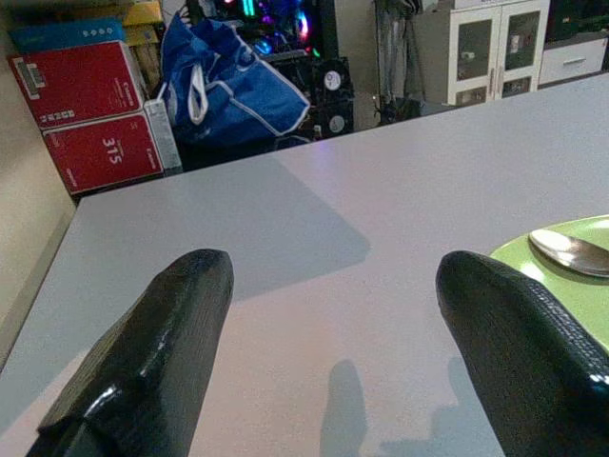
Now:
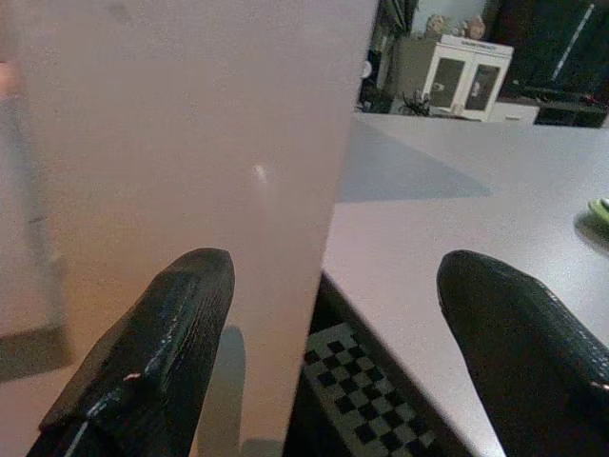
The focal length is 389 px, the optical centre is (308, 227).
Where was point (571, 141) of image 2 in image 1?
[586, 100]
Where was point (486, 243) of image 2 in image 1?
[264, 375]
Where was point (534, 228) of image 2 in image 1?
[378, 316]
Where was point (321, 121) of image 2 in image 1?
out of view
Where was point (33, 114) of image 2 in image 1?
out of view
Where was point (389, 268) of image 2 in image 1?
out of view
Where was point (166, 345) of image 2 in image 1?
on the gripper
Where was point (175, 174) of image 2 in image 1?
out of view
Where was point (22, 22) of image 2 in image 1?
out of view
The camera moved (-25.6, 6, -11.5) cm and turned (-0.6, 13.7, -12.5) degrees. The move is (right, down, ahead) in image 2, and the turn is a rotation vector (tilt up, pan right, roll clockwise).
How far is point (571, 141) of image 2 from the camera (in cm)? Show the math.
Same point in image 1: (586, 100)
Lens distortion: small
Corrected for the turn = (586, 100) rotated by (0.6, -13.7, 12.5) degrees = (483, 158)
Disparity in x = 483 − 571 = -88 px
Pixels from centre = 483 − 308 = 175 px
Depth = (focal length × move right − pixels from centre × move ahead) / disparity = (389 × (-25.6) − 175 × (-11.5)) / (-88) = (-9958.4 − (-2012.5)) / (-88) = -7945.9 / (-88) = 90.3 cm
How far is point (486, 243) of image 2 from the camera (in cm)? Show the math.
Same point in image 1: (264, 375)
Lens distortion: small
Corrected for the turn = (264, 375) rotated by (0.6, -13.7, 12.5) degrees = (133, 356)
Disparity in x = 133 − 486 = -353 px
Pixels from centre = 133 − 308 = -175 px
Depth = (focal length × move right − pixels from centre × move ahead) / disparity = (389 × (-25.6) − (-175) × (-11.5)) / (-353) = (-9958.4 − 2012.5) / (-353) = -11970.9 / (-353) = 33.9 cm
